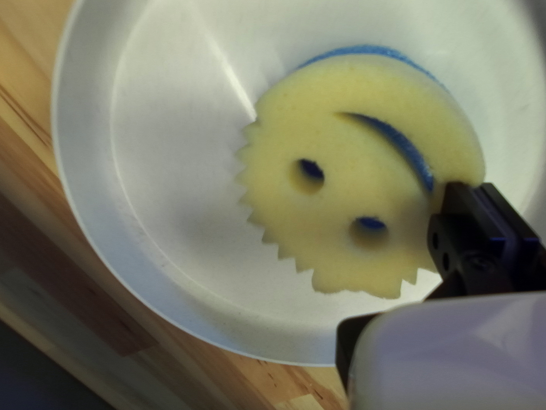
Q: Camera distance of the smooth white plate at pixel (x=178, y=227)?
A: around 9.3 inches
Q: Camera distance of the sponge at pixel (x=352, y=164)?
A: around 6.1 inches
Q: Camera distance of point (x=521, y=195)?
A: around 8.1 inches
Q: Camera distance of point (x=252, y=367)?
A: around 11.9 inches
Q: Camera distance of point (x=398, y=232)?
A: around 6.4 inches
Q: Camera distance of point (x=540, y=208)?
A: around 8.0 inches
